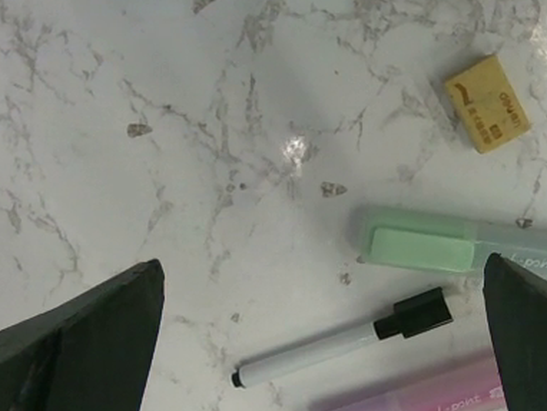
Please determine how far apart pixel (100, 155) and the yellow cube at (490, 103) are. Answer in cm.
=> 16.2 centimetres
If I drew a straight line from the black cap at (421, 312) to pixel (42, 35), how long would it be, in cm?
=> 19.5 centimetres
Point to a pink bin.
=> not in this picture
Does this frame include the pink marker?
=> yes
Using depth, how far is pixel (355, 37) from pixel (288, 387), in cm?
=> 16.2 centimetres
